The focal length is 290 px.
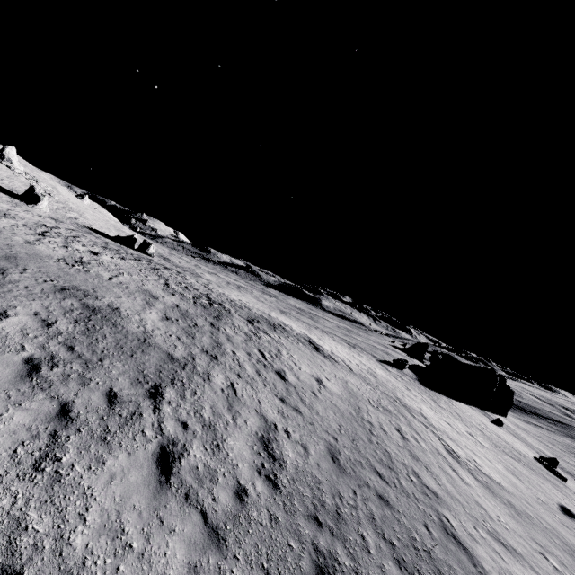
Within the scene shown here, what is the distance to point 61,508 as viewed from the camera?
4789mm

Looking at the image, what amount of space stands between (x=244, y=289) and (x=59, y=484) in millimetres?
63153

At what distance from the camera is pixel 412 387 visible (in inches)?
1220

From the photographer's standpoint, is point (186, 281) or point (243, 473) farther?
point (186, 281)

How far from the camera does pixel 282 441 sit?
929 centimetres

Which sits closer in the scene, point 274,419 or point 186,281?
point 274,419

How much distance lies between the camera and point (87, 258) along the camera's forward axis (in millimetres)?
18672

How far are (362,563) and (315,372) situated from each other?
10.8 meters

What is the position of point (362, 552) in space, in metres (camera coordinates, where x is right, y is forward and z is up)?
(1.80, 6.89, -6.36)

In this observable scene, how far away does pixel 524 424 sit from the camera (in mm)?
63969

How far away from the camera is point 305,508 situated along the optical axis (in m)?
7.34

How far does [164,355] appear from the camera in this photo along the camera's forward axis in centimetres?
1051

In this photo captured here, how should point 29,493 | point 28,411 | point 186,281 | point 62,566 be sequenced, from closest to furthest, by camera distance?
point 62,566 < point 29,493 < point 28,411 < point 186,281

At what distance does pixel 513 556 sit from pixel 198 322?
1598 cm

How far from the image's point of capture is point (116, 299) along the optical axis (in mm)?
13492

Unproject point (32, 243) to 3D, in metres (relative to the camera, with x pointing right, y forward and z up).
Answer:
(-14.40, 16.25, 2.51)

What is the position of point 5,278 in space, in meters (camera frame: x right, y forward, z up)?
(-10.13, 10.34, 0.31)

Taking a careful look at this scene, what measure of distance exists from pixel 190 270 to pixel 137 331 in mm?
43963

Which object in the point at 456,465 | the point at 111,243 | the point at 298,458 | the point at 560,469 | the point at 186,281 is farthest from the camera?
the point at 560,469

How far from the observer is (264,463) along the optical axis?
8062mm

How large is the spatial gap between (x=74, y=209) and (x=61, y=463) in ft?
186

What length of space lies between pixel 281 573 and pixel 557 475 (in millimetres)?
40766

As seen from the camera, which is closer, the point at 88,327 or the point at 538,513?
the point at 88,327
